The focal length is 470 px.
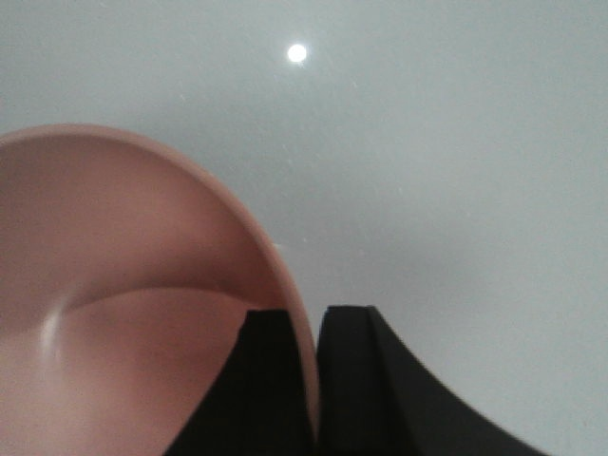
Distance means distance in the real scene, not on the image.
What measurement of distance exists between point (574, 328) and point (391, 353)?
15.5cm

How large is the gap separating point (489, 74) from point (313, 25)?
96mm

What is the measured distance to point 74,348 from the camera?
0.155 meters

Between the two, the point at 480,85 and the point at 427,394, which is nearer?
the point at 427,394

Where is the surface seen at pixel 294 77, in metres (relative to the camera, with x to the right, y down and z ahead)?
(-0.004, -0.075, 0.251)

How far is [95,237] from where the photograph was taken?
0.492 feet

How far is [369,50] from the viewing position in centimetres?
24.9

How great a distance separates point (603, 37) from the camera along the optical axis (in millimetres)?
235

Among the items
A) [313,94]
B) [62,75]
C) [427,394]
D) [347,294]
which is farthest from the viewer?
[62,75]

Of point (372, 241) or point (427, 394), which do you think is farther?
point (372, 241)

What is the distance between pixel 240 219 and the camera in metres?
0.204

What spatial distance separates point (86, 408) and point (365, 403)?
10.8 centimetres

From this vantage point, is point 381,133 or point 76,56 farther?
point 76,56

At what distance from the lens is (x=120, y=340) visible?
158mm

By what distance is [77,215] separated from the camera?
144 mm

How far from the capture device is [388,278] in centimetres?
22.3

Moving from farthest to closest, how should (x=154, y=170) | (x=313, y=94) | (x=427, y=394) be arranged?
(x=313, y=94), (x=154, y=170), (x=427, y=394)

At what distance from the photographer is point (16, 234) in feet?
0.453

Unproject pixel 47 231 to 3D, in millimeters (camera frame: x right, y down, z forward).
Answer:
(-76, 4, 142)

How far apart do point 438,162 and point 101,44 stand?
0.200m

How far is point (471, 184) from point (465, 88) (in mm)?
50

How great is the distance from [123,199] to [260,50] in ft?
0.471

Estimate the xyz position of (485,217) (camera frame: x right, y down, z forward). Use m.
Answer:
(0.088, 0.000, 0.224)
